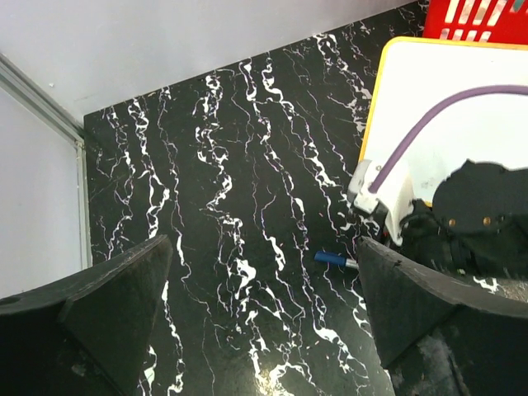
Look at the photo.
In a sideways sweep starting at the far right edge of the camera view, does the gripper line up with the blue-capped marker seen at (332, 259) before or after its current spot?
A. after
B. before
Answer: B. before
Does the part of the whiteboard seen at (422, 70) fall inside the left half of the frame?
A. yes
B. no
Answer: B. no
Suppose the picture is rotated 270 degrees counterclockwise. Is the red basket seen at (496, 21) then in the bottom or top half?
A. bottom
B. top
Answer: A. bottom
Going by the picture, should the whiteboard seen at (422, 70) be shifted left or right to make it more off-centre?
A. left
B. right
Answer: B. right
